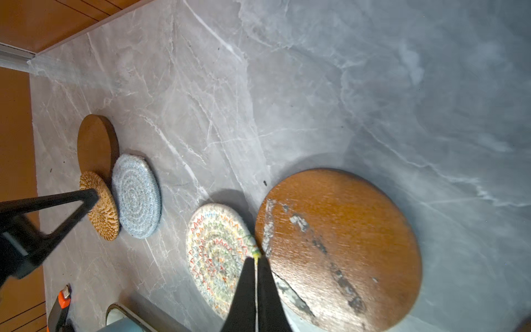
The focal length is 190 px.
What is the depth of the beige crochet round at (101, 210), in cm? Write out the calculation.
Actual span: about 10.3 cm
Edges: (90, 171), (110, 240)
Span in pixels = sqrt((110 - 90)^2 + (240 - 171)^2) = 72 px
Depth = focal length * actual span / span in pixels = 190 * 10.3 / 72 = 27.2 cm
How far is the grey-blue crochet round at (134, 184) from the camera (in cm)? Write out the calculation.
Actual span: about 10.5 cm
Edges: (127, 154), (147, 236)
Span in pixels = sqrt((147 - 127)^2 + (236 - 154)^2) = 84 px
Depth = focal length * actual span / span in pixels = 190 * 10.5 / 84 = 23.8 cm
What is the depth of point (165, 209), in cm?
22.9
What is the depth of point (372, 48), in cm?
12.0
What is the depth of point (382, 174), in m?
0.12
